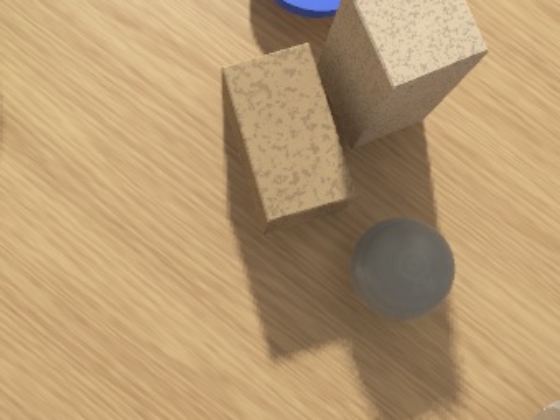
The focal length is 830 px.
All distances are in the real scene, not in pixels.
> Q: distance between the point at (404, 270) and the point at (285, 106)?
8.0 cm
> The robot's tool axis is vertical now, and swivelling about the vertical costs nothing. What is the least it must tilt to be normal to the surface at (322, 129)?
0 deg
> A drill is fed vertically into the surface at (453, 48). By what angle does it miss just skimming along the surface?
90 deg
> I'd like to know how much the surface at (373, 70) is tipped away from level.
90 deg
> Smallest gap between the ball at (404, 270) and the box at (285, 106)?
1.3 cm
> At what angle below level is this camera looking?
81 deg
